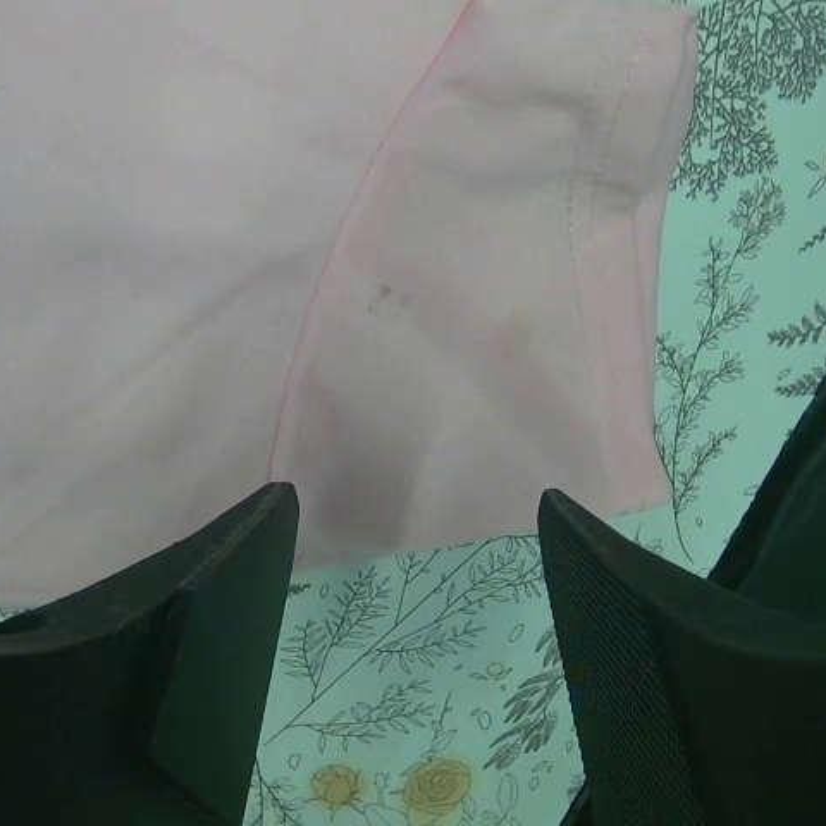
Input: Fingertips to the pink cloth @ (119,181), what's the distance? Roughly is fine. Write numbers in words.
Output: one hundred seven millimetres
